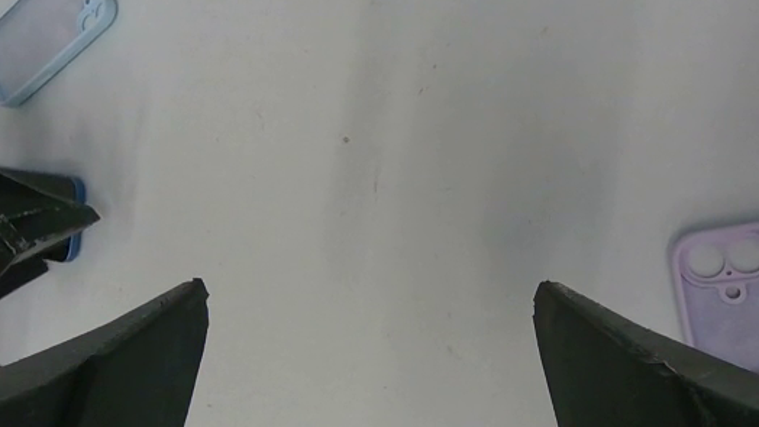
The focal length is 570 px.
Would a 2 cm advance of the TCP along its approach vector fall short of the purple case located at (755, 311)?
Yes

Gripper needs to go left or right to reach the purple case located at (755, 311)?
right

